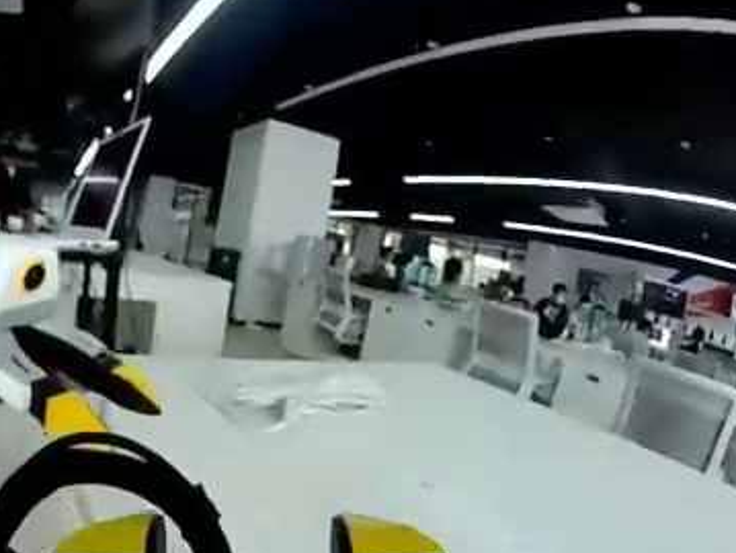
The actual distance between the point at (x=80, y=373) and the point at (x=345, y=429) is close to 361 millimeters.
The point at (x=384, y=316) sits 3160 millimeters from the camera.
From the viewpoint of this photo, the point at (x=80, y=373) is 266 millimeters away.
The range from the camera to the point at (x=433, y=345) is 2788 millimeters.
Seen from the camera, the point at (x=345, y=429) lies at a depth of 548 millimeters.
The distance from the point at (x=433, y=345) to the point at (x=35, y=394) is 2684 millimeters.
